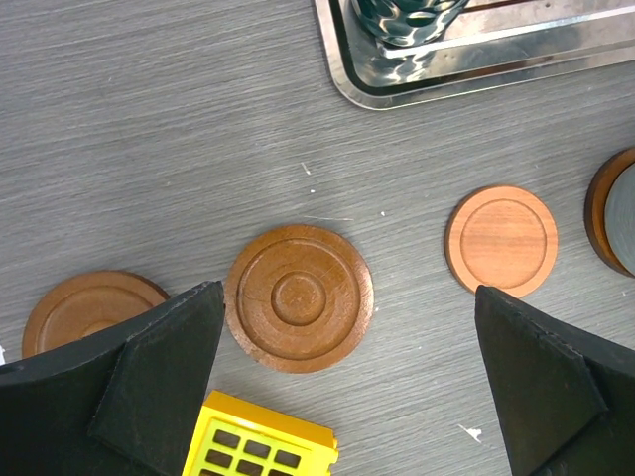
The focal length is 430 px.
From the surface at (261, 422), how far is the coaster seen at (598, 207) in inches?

11.8 inches

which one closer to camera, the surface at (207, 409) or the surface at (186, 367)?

the surface at (186, 367)

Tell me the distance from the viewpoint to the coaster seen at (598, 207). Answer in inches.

12.4 inches

